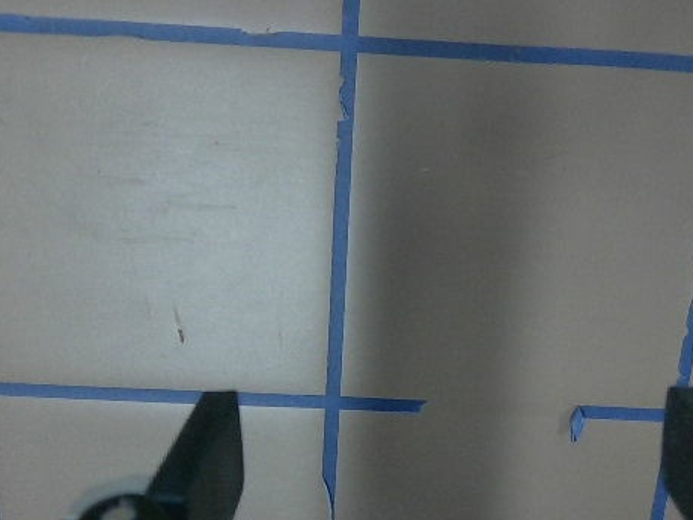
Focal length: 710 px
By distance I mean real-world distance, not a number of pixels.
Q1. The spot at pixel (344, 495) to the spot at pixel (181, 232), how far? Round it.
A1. 9 inches.

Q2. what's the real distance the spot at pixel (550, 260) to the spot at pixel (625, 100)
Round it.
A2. 4 inches.

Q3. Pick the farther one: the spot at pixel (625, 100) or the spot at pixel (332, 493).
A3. The spot at pixel (332, 493).

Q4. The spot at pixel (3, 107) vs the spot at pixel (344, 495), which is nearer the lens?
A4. The spot at pixel (3, 107).

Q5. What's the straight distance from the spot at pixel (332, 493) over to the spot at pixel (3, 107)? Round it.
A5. 13 inches.

